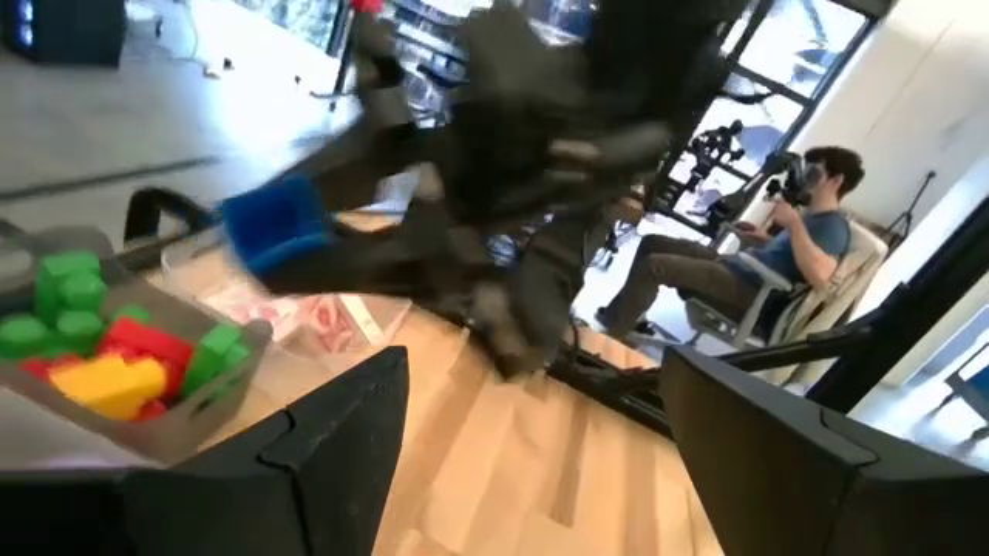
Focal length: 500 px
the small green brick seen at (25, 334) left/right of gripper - Left
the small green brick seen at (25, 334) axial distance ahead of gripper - 21.7 centimetres
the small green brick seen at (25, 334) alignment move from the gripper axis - Left 34.3 centimetres; down 9.8 centimetres
